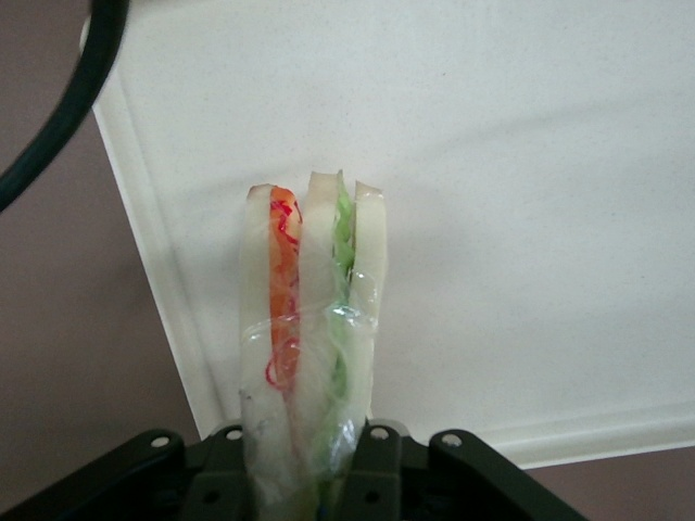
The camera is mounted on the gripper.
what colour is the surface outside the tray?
It's a dull brown.

distance from camera to the sandwich at x=310, y=338, in millimeters? Tell me briefly.
Estimated at 114 millimetres.

What's the distance from my viewpoint to the tray at x=489, y=163, in millimeters? Tell me briefly.
198 millimetres.

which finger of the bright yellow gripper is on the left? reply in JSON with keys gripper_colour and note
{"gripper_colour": "black", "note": "The gripper isn't yellow; both fingers are black, and one comes in from the lower left."}

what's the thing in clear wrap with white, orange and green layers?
It's a wrapped sandwich.

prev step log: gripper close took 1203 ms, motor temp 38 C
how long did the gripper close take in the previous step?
1203 ms

In this picture, how far from the camera is pixel x=653, y=109, in millimeters? Tell me briefly.
Estimated at 190 millimetres.

Tell me the distance between the camera and pixel x=328, y=223. Use millimeters. Tell me briefly.
It's about 130 millimetres away.

